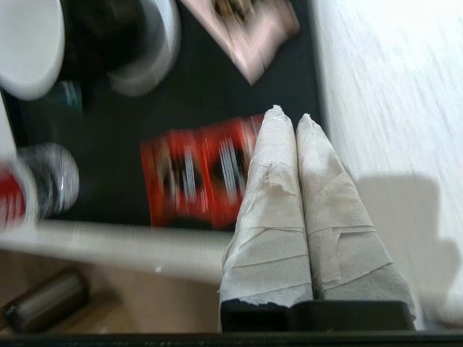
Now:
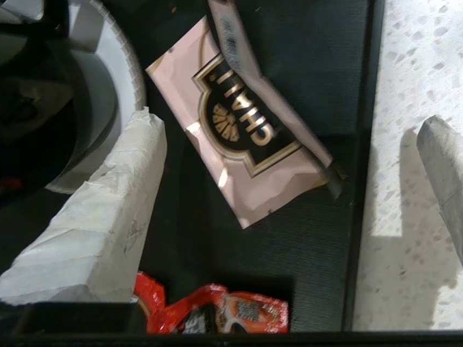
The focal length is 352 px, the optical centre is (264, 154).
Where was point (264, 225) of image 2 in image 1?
[261, 82]
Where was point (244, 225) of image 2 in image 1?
[251, 84]
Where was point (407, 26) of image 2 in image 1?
out of view
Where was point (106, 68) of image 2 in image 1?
[152, 3]
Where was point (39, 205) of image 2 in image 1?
[122, 120]
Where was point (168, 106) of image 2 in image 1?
[192, 20]
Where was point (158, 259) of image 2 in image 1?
[201, 131]
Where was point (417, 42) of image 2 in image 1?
out of view
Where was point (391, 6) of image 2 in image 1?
out of view
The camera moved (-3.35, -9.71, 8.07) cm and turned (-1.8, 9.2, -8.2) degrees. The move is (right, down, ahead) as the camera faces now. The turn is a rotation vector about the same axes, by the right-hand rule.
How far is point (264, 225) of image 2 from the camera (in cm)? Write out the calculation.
Match in image 1: (261, 82)
Lens distortion: small
Corrected for the turn = (261, 82) rotated by (1.8, -9.2, 8.2) degrees = (215, 66)
Disparity in y = 66 − 225 = -159 px
Pixels from centre = 66 − 154 = -88 px
Depth = (focal length × move down − pixels from centre × move ahead) ÷ disparity = (352 × (-9.71) − (-88) × 8.07) ÷ (-159) = (-3417.92 − (-710.16)) ÷ (-159) = -2707.76 ÷ (-159) = 17.0 cm
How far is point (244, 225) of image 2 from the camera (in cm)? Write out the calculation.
Match in image 1: (251, 84)
Lens distortion: small
Corrected for the turn = (251, 84) rotated by (1.8, -9.2, 8.2) degrees = (205, 66)
Disparity in y = 66 − 225 = -159 px
Pixels from centre = 66 − 154 = -88 px
Depth = (focal length × move down − pixels from centre × move ahead) ÷ disparity = (352 × (-9.71) − (-88) × 8.07) ÷ (-159) = (-3417.92 − (-710.16)) ÷ (-159) = -2707.76 ÷ (-159) = 17.0 cm
